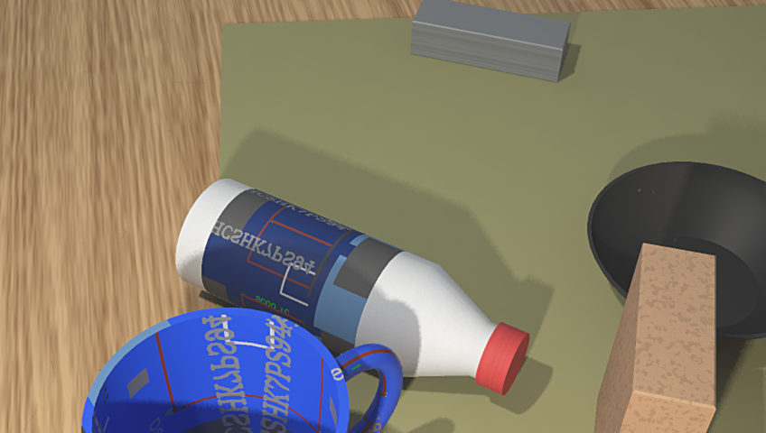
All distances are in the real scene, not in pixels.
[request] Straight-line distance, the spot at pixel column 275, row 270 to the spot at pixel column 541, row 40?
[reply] 0.265 metres
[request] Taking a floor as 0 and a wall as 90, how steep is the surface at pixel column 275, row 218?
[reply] 1 degree
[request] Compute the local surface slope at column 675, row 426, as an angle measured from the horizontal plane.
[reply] 90 degrees
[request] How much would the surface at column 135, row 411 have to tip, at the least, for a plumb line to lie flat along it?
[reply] 4 degrees
